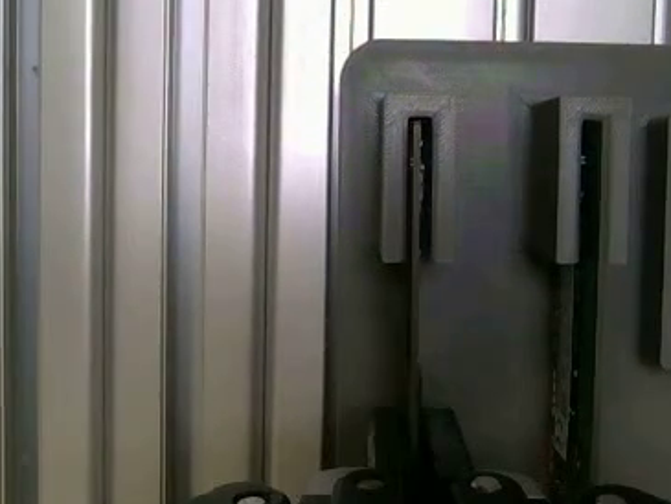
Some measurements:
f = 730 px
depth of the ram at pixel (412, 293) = 160 mm
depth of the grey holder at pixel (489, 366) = 175 mm
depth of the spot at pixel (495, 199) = 170 mm
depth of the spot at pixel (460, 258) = 172 mm
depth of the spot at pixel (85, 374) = 183 mm
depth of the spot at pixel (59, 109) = 176 mm
